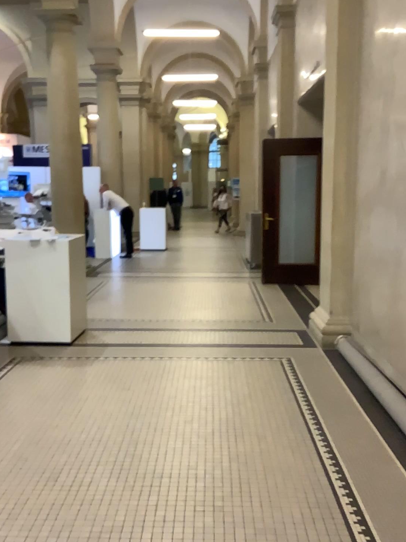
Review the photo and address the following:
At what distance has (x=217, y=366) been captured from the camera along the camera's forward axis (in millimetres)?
4872

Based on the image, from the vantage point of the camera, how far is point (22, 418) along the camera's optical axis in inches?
148

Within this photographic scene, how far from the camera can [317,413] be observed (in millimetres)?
3869

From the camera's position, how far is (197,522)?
2638 mm

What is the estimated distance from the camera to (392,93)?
425 cm

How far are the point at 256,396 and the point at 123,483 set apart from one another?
1438mm

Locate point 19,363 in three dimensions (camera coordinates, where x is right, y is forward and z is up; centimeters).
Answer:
(-152, 495, -76)

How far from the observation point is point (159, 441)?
3434 millimetres

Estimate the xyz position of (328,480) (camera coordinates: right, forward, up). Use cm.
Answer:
(63, 300, -104)

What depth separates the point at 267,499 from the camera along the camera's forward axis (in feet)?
9.28

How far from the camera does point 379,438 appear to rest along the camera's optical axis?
3.50m

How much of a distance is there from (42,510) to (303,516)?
1176 millimetres

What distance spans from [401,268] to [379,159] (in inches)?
38.9

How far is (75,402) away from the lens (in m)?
4.03

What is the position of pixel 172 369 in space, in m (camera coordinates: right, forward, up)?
(-0.24, 4.78, -0.78)
